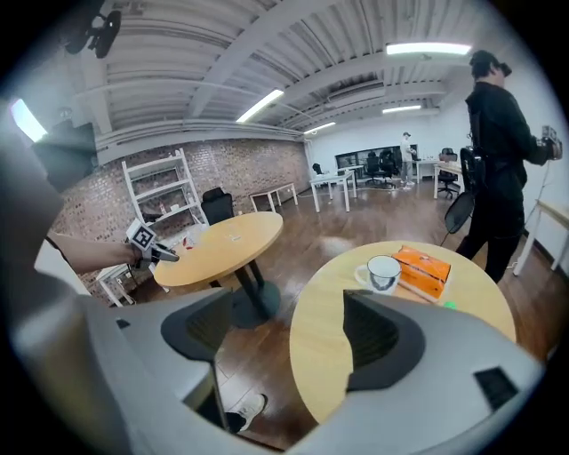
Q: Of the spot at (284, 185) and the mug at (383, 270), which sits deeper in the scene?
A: spot at (284, 185)
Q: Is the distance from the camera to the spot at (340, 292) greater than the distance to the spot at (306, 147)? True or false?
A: false
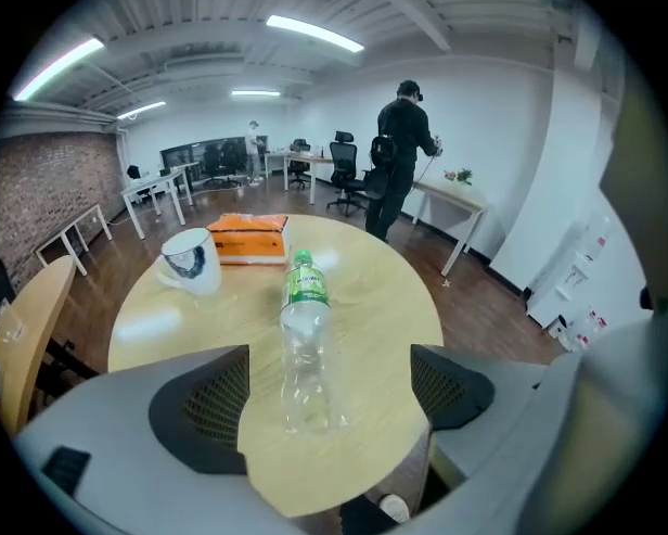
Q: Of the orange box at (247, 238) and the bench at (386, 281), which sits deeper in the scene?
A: bench
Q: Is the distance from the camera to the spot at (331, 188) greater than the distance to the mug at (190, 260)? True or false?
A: true
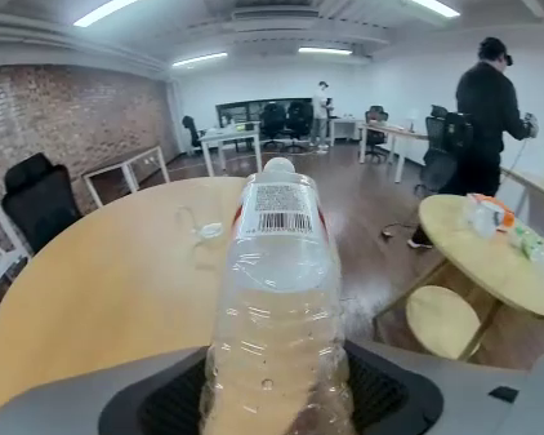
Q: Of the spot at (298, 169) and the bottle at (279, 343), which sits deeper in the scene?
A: spot at (298, 169)
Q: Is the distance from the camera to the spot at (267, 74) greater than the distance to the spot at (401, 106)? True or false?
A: true
